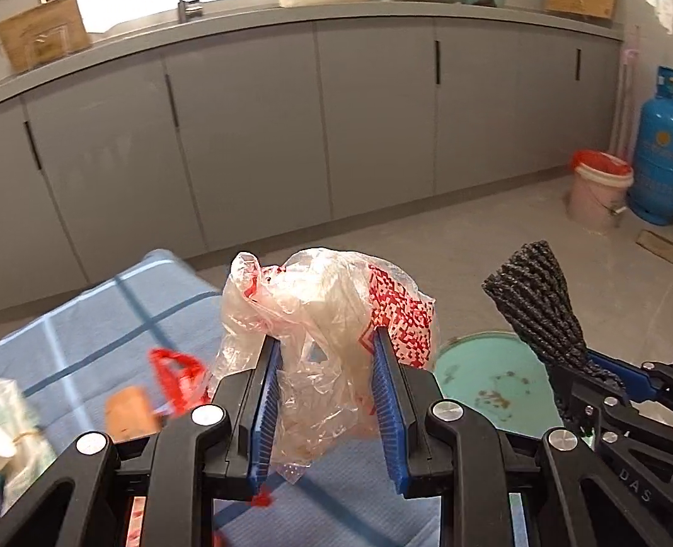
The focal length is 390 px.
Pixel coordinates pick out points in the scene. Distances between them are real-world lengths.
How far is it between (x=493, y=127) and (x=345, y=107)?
629mm

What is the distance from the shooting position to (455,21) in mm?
1049

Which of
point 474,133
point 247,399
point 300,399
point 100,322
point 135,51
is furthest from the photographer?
point 474,133

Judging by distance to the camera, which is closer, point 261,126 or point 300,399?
point 300,399

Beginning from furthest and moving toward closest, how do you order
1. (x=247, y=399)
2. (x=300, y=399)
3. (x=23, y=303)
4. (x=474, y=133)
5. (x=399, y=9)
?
(x=474, y=133) > (x=23, y=303) > (x=399, y=9) > (x=300, y=399) > (x=247, y=399)

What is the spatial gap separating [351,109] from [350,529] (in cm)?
112.6

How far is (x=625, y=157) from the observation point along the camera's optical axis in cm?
153.9

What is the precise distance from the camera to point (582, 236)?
4.193 feet

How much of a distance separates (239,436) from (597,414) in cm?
16.3

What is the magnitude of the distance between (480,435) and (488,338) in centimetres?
40.0

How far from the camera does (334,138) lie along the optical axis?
1.156m

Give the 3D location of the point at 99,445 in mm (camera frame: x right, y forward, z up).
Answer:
(-46, 62, -35)

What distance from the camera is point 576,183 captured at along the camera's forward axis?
1273 millimetres

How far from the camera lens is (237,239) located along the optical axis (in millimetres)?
1232

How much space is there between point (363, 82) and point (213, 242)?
0.686m

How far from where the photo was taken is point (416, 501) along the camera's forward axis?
0.695ft

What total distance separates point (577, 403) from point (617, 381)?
0.099 ft

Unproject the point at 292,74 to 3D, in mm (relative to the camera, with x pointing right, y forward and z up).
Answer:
(-123, 991, 558)

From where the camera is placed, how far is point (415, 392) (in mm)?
90

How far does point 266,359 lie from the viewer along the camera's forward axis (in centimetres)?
10.1

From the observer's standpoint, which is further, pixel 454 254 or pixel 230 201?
pixel 454 254

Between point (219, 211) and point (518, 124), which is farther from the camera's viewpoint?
point (518, 124)

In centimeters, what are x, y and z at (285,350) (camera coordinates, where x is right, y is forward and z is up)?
(-1.6, 11.9, -2.4)
